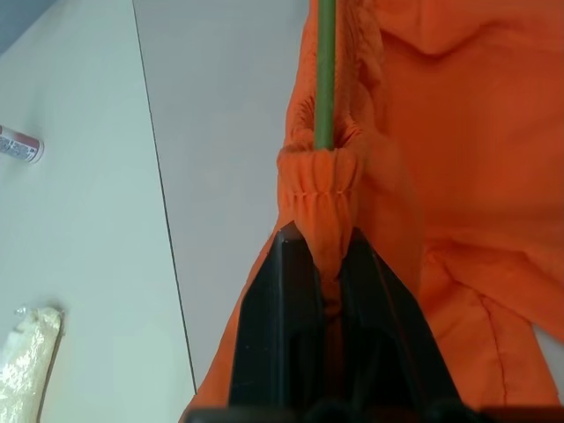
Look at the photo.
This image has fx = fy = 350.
How far does the spot at x=47, y=204 lie from the point of view of this shot (centimetres)? Round it. Spell it out.
forty-six centimetres
Guess how far the spot at x=448, y=27 is from the lens. [centimetres] Round it. Spell it out.
twenty-three centimetres
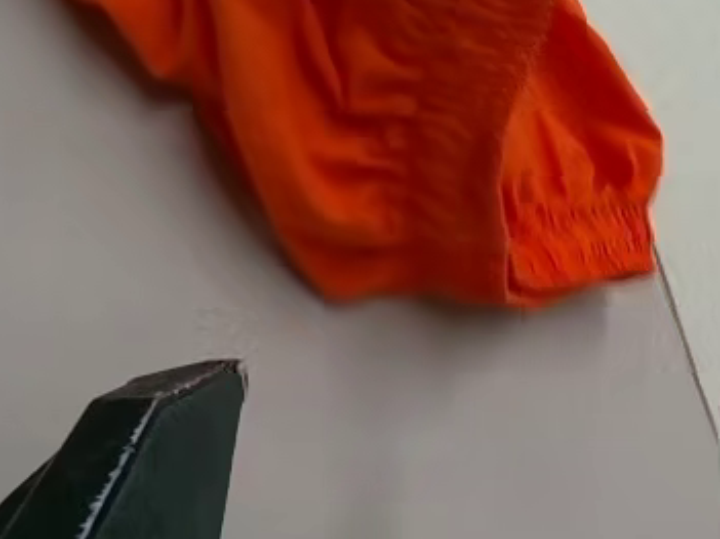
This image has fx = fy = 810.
How far does the spot at x=93, y=199 lie from the point of view of this shot (centimetres)? Round it. Spell it out.
twenty centimetres
Guess how far the spot at x=364, y=499 is from the lens. [centimetres] Round it. Spell it out.
twenty-one centimetres
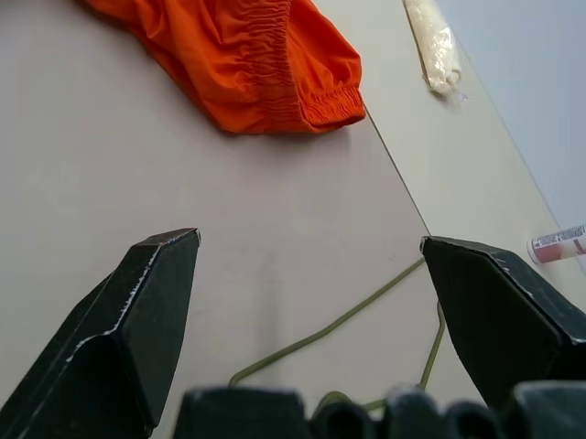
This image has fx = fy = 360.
How far does the spot at x=490, y=368 lie from the point of view of this shot (centimetres)? Round it. Spell it out.
seven centimetres
Guess how far the spot at x=350, y=269 is from the lens. [centimetres] Round it. Spell it out.
twenty-seven centimetres
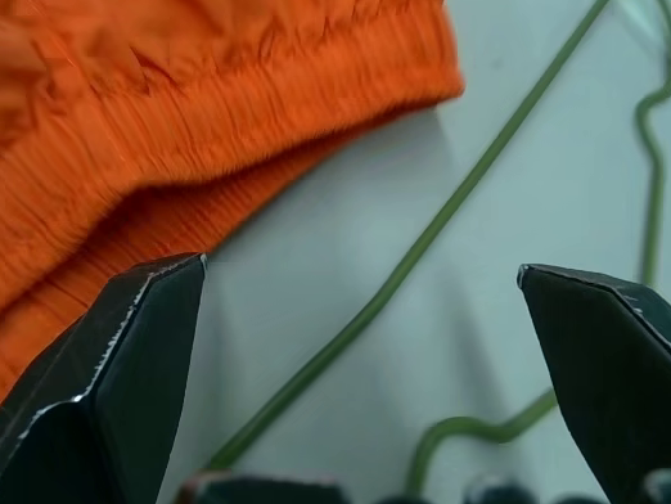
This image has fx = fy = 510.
How far does the spot at x=558, y=270 lie from the point of view of this shot (centimetres)? Round it. Spell it out.
nine centimetres
Guess how far the spot at x=602, y=19 is from the lens. [centimetres] Round it. Spell it out.
twenty-one centimetres
